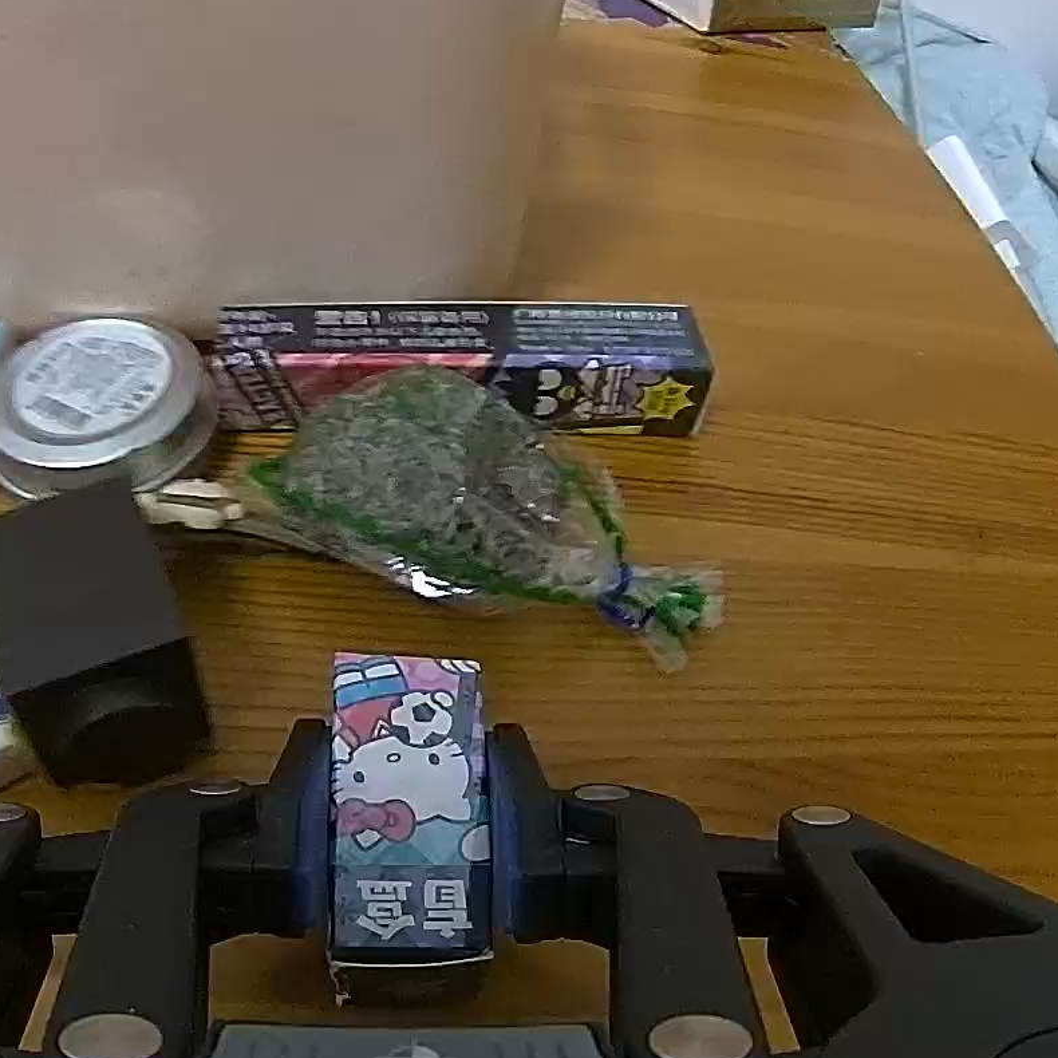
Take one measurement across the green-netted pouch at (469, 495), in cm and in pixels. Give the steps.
Actual size ~ 9.0 cm
Opposite edges: (299, 423), (719, 601)
Apparent size = sqrt((719 - 299)**2 + (601 - 423)**2) = 456 px
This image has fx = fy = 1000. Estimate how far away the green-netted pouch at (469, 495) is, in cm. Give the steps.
Distance from the camera = focal length * actual size / apparent size = 1000 * 9.0 / 456 = 19.7 cm
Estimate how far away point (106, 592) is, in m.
0.158
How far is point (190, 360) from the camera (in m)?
0.213
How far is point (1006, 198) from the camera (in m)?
0.445
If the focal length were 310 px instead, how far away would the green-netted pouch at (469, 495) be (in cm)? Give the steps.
Distance from the camera = focal length * actual size / apparent size = 310 * 9.0 / 456 = 6.1 cm
